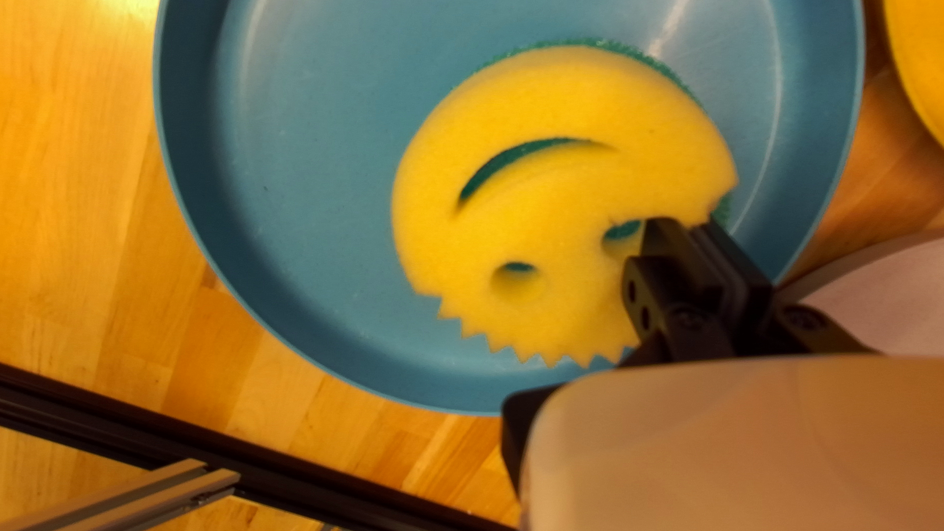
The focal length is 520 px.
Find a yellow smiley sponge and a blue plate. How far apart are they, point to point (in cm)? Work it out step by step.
Yellow smiley sponge: at (568, 148), depth ≈ 13.9 cm
Blue plate: at (303, 83), depth ≈ 19.9 cm
Offset in the image plane ≈ 9.7 cm
Depth offset = 19.9 − 13.9 = 6.0 cm
Distance = √(offset in the image plane² + depth offset²) = √(9.7² + 6.0²) = 11.4 cm
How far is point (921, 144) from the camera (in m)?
0.216
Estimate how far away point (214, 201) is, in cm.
20.4
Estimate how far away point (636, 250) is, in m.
0.155
